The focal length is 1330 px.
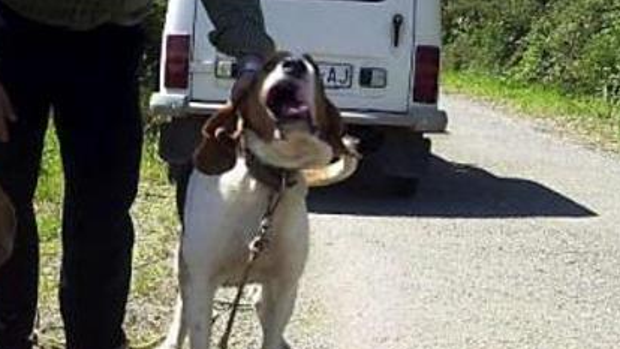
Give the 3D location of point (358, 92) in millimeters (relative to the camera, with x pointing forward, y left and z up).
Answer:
(9505, -343, 584)

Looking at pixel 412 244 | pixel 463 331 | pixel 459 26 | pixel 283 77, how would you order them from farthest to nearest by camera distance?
1. pixel 459 26
2. pixel 412 244
3. pixel 463 331
4. pixel 283 77

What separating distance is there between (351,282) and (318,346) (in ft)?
4.32

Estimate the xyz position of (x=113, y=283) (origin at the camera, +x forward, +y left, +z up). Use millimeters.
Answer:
(4380, 649, -362)

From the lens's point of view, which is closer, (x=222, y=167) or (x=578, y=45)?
(x=222, y=167)

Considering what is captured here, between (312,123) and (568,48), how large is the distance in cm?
2078

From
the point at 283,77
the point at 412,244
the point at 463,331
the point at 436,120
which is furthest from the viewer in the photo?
the point at 436,120

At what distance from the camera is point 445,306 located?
602cm

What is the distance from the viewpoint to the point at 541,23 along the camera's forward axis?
26.9 metres

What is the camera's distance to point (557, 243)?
7.85m

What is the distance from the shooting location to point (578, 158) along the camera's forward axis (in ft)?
42.4

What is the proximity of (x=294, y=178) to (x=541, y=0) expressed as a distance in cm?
2517

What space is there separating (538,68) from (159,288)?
2060 centimetres

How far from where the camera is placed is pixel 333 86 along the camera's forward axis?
31.3 ft

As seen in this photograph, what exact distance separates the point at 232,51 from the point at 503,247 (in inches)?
152

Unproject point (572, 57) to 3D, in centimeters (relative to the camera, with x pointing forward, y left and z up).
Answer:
(2361, -454, 204)

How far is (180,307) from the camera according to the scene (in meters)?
4.72

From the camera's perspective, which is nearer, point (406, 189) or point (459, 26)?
point (406, 189)

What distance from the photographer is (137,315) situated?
548cm

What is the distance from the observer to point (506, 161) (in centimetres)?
1234

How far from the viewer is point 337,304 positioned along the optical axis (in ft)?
19.5

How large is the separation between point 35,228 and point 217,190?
726 millimetres
